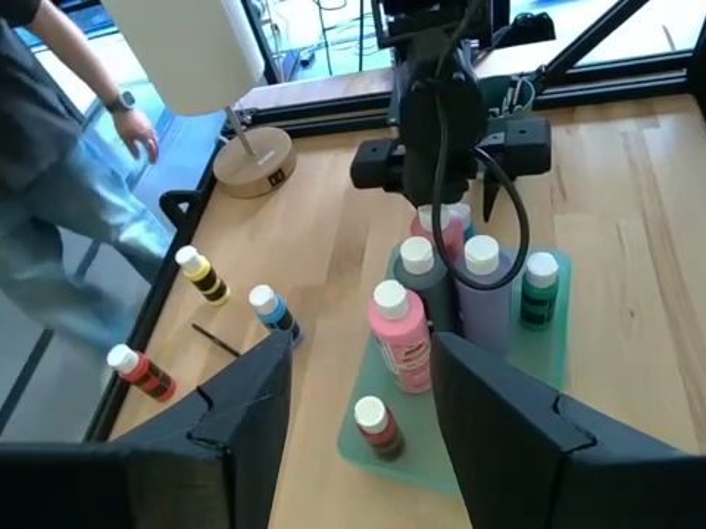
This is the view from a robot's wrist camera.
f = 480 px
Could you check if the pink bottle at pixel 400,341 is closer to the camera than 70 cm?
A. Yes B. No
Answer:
A
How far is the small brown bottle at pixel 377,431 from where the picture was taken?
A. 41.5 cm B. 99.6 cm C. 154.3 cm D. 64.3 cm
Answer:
A
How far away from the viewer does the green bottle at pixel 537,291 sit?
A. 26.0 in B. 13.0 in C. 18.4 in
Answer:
C
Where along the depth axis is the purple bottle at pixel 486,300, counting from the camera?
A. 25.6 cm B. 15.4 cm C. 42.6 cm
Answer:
C
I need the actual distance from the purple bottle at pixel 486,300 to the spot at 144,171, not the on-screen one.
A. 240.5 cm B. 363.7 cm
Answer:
A
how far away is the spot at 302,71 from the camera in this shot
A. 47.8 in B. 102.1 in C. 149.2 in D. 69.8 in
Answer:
B
